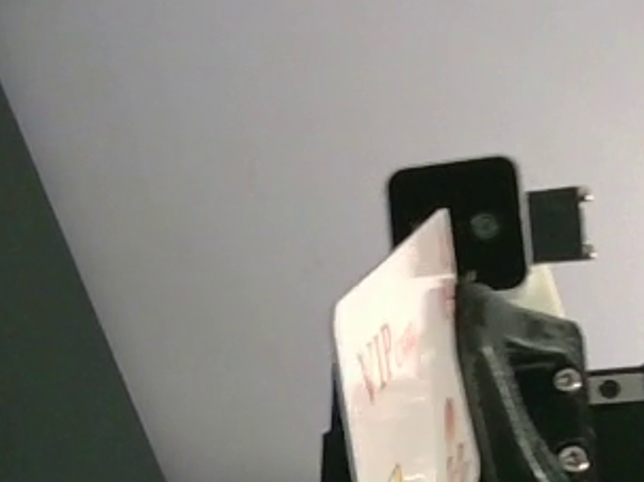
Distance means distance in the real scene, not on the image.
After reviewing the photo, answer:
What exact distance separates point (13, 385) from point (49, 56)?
1.422ft

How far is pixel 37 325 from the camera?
2.139 ft

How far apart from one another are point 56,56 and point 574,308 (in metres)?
0.576

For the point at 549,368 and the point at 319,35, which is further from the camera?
the point at 319,35

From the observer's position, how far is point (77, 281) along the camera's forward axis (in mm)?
758

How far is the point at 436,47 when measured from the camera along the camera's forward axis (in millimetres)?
825

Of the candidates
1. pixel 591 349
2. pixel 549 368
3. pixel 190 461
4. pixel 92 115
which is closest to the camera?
pixel 549 368

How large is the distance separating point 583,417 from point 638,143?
63.4cm

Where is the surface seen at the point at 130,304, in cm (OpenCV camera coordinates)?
(-18.6, 6.4, 83.9)

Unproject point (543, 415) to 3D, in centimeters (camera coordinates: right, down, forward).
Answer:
(5.3, 4.2, 19.5)

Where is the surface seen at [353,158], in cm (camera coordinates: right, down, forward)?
(3.2, -7.8, 82.3)

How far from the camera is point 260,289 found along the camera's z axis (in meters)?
0.819

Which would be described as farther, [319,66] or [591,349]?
[319,66]

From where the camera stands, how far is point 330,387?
0.793 m

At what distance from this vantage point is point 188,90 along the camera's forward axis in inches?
34.13

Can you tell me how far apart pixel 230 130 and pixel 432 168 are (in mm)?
616

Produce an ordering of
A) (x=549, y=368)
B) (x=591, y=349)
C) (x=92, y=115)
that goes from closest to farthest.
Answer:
(x=549, y=368) → (x=591, y=349) → (x=92, y=115)

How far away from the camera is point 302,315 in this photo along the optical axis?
80.7 centimetres

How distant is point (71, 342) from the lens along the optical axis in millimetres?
691

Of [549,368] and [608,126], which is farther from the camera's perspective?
[608,126]

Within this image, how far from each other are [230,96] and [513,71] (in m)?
0.276

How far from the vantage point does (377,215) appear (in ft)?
2.657

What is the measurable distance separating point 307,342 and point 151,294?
162 millimetres
